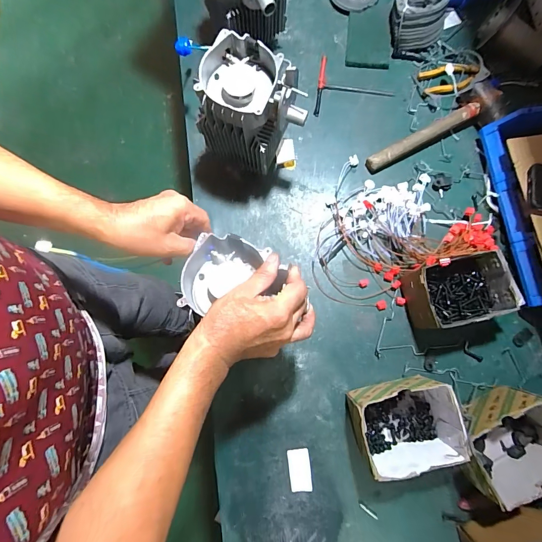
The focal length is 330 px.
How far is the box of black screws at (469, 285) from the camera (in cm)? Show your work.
Edge pixels: (406, 307), (514, 279)
Real size ≈ 18.7 cm
Size in the image = √((514 - 406)² + (307 - 279)²) = 112 px
Distance = focal length · real size / size in the image = 330 · 18.7 / 112 = 55.1 cm
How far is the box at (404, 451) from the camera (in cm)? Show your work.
Edge pixels: (355, 440), (461, 413)
Real size ≈ 17.2 cm
Size in the image = √((461 - 355)² + (440 - 413)²) = 109 px
Distance = focal length · real size / size in the image = 330 · 17.2 / 109 = 52.1 cm
